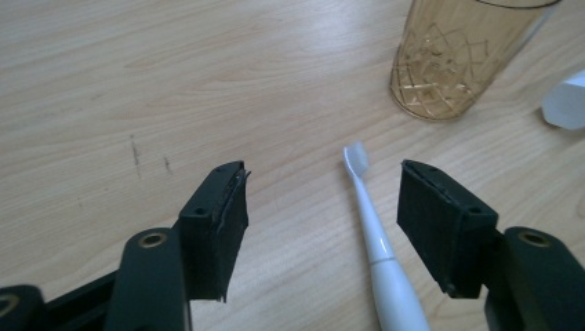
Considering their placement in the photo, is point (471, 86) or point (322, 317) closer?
point (322, 317)

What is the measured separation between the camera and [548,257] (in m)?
0.060

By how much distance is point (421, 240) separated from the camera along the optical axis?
8.9cm

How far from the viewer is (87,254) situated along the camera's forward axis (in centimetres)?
19.1

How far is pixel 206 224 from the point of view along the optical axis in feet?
0.233

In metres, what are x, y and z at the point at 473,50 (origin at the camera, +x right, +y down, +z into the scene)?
(0.108, -0.069, 0.178)

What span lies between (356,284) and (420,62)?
0.512ft

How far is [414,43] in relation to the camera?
205 mm

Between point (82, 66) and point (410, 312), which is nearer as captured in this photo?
point (410, 312)

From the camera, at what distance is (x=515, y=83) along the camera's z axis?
261 millimetres

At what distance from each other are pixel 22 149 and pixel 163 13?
0.596 ft

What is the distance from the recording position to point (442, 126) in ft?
0.782

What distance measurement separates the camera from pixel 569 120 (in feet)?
0.729

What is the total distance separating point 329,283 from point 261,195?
73mm

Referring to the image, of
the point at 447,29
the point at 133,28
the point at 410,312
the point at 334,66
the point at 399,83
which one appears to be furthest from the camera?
the point at 133,28

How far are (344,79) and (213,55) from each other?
0.404ft

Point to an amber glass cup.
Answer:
(455, 58)

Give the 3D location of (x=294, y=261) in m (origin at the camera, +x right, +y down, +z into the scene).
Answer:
(0.001, 0.060, 0.188)
